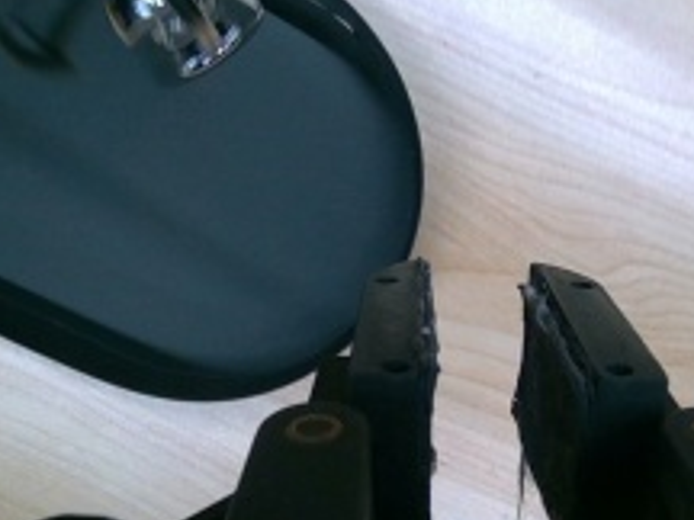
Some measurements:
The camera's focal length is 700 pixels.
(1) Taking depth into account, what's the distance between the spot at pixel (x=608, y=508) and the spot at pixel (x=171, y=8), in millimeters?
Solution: 240mm
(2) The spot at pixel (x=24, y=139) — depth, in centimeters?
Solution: 27.3cm
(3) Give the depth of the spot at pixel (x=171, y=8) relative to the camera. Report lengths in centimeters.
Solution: 26.4cm
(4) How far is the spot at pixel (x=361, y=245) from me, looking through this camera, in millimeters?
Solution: 267mm
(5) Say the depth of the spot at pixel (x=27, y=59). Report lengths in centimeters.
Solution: 27.1cm
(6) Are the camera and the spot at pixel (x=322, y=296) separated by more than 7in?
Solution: yes
